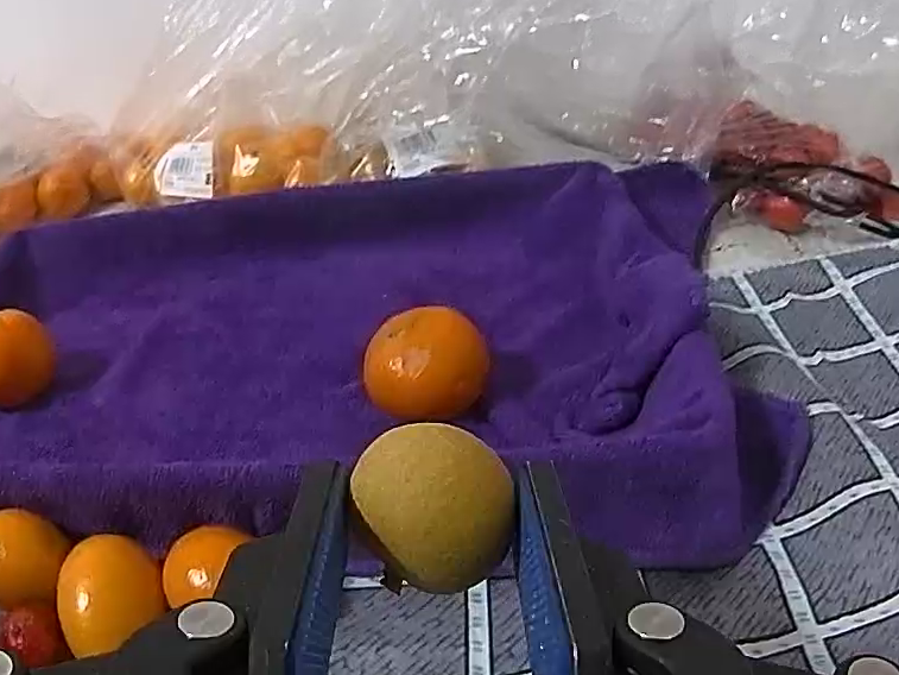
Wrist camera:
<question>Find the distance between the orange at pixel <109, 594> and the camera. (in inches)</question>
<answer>About 7 inches.</answer>
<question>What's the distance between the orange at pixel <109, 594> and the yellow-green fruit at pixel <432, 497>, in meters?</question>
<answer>About 0.11 meters.</answer>
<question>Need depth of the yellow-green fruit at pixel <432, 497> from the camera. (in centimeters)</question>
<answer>About 11 centimeters.</answer>
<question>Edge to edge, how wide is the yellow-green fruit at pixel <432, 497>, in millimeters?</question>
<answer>About 24 millimeters.</answer>
